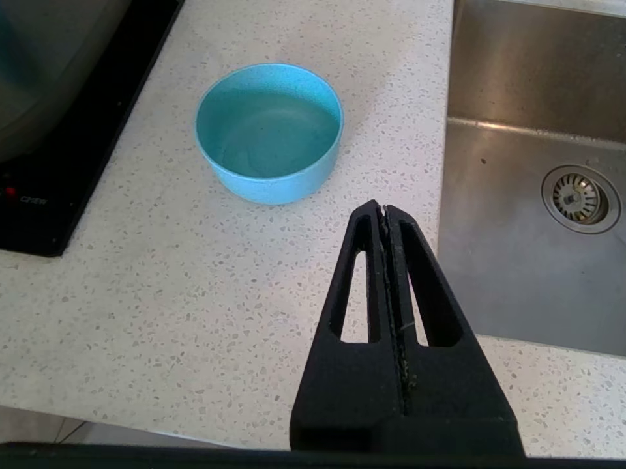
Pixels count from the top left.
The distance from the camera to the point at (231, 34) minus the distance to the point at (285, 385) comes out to 14.4 cm.
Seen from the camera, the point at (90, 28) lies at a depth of 35.8 cm.
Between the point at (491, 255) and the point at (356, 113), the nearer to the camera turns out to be the point at (356, 113).
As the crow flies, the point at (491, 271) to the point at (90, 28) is 42.8 cm.
